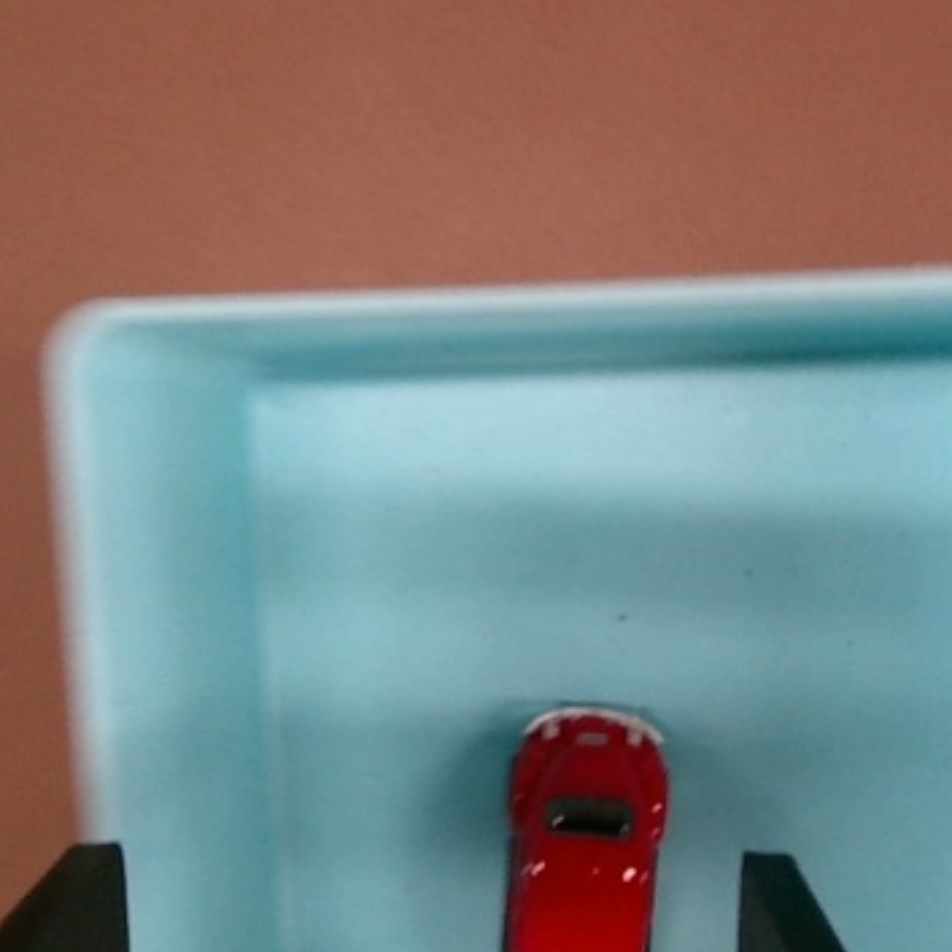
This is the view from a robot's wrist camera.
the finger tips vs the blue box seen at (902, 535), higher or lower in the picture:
lower
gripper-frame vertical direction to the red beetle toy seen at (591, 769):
down
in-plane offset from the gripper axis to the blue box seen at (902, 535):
12.8 cm right; 3.2 cm up
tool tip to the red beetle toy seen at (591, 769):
13.5 cm
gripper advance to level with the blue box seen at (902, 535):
14.8 cm
